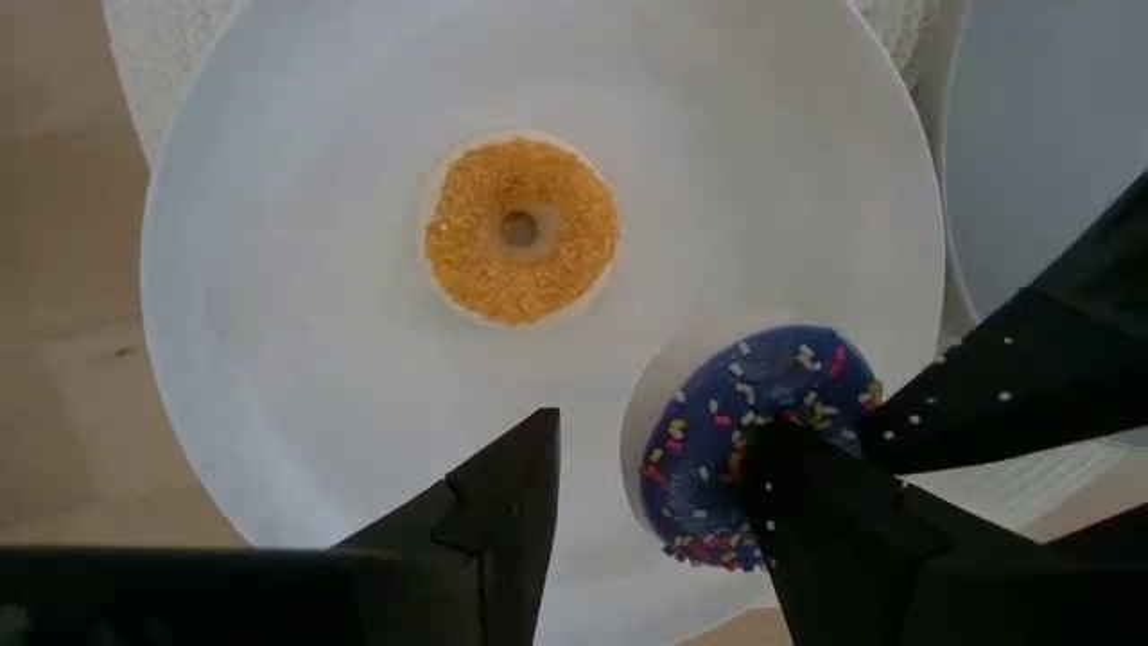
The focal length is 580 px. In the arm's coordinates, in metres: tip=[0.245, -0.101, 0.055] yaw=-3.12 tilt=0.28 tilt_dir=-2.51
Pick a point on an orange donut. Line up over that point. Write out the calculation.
Orange donut: at (521, 228)
Where the gripper would land: (632, 429)
Error right in the image ≈ -0.015 m
Error up in the image ≈ 0.037 m
Image right, in the arm's axes = (cos(yaw), sin(yaw)) = (cos(-3.12), sin(-3.12)) = (-1.000, -0.022)
Image up, in the arm's axes = (-sin(yaw), cos(yaw)) = (0.022, -1.000)
Move = error right × image right + error up × image up = -0.015 × (-1.000, -0.022) + 0.037 × (0.022, -1.000) = (0.016, -0.037) m
Goal = tip + move = (0.245, -0.101) + (0.016, -0.037) = (0.261, -0.138) m
Distance to move = √(0.016² + (-0.037)²) = 0.040 m
Lined up before the move (within 0.02 m)? 0.040 ≥ 0.02, so no
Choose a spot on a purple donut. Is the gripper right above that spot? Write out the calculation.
Purple donut: at (781, 388)
Where the gripper would land: (632, 429)
Error right in the image ≈ 0.019 m
Error up in the image ≈ 0.013 m
Image right, in the arm's axes = (cos(yaw), sin(yaw)) = (cos(-3.12), sin(-3.12)) = (-1.000, -0.022)
Image up, in the arm's axes = (-sin(yaw), cos(yaw)) = (0.022, -1.000)
Move = error right × image right + error up × image up = 0.019 × (-1.000, -0.022) + 0.013 × (0.022, -1.000) = (-0.019, -0.013) m
Goal = tip + move = (0.245, -0.101) + (-0.019, -0.013) = (0.226, -0.114) m
Distance to move = √((-0.019)² + (-0.013)²) = 0.023 m
Lined up (within 0.02 m)? 0.023 ≥ 0.02, so no
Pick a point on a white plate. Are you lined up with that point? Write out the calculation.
White plate: at (307, 359)
Where the gripper would land: (632, 429)
Error right in the image ≈ -0.068 m
Error up in the image ≈ 0.004 m
Image right, in the arm's axes = (cos(yaw), sin(yaw)) = (cos(-3.12), sin(-3.12)) = (-1.000, -0.022)
Image up, in the arm's axes = (-sin(yaw), cos(yaw)) = (0.022, -1.000)
Move = error right × image right + error up × image up = -0.068 × (-1.000, -0.022) + 0.004 × (0.022, -1.000) = (0.068, -0.003) m
Goal = tip + move = (0.245, -0.101) + (0.068, -0.003) = (0.313, -0.104) m
Distance to move = √(0.068² + (-0.003)²) = 0.068 m
Lined up (within 0.02 m)? 0.068 ≥ 0.02, so no
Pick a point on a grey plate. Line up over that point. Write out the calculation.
Grey plate: at (1061, 146)
Where the gripper would land: (632, 429)
Error right in the image ≈ 0.153 m
Error up in the image ≈ 0.061 m
Image right, in the arm's axes = (cos(yaw), sin(yaw)) = (cos(-3.12), sin(-3.12)) = (-1.000, -0.022)
Image up, in the arm's axes = (-sin(yaw), cos(yaw)) = (0.022, -1.000)
Move = error right × image right + error up × image up = 0.153 × (-1.000, -0.022) + 0.061 × (0.022, -1.000) = (-0.152, -0.064) m
Goal = tip + move = (0.245, -0.101) + (-0.152, -0.064) = (0.093, -0.165) m
Distance to move = √((-0.152)² + (-0.064)²) = 0.165 m
Lined up before the move (within 0.02 m)? 0.165 ≥ 0.02, so no
